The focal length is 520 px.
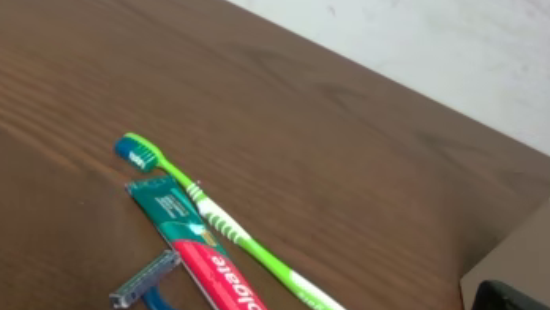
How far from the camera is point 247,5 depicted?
58.9 cm

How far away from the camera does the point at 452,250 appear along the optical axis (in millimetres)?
416

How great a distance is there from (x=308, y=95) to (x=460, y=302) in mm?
225

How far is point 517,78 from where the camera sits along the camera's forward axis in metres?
0.601

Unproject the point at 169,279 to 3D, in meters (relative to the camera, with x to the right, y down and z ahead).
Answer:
(-0.057, 0.066, 0.274)

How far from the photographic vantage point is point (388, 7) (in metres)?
0.570

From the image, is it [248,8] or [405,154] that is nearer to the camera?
[405,154]

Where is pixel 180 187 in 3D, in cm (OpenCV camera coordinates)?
(-6.0, 2.0, 32.1)

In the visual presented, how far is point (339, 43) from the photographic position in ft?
1.976

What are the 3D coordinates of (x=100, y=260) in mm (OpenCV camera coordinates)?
(-92, 55, 265)

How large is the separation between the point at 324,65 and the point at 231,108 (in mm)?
181

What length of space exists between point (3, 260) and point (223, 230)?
0.124 m

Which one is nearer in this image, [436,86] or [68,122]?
[68,122]

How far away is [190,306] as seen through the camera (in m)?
0.268

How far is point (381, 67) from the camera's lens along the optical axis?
0.613 m

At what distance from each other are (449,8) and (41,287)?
1.615 ft

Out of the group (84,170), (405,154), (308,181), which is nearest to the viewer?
(84,170)

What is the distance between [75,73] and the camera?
0.368m

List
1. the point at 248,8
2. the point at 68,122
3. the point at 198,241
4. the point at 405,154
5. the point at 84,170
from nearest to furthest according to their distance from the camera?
1. the point at 198,241
2. the point at 84,170
3. the point at 68,122
4. the point at 405,154
5. the point at 248,8

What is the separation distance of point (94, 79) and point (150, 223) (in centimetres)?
13.8

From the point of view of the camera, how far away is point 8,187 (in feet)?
0.887

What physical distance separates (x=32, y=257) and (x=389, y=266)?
235mm

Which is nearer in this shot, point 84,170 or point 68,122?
point 84,170
